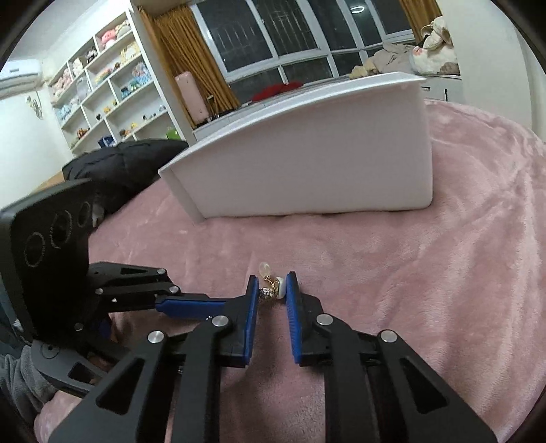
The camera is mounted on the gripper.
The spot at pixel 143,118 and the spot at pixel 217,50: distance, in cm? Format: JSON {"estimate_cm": 125.9}
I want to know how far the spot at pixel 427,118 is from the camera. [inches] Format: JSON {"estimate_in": 3.5}
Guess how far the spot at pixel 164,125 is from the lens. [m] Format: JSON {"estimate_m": 1.390}
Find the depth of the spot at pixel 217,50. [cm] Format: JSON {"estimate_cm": 170.0}
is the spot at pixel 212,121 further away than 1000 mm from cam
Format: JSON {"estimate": true}
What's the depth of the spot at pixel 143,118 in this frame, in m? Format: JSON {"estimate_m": 1.336}
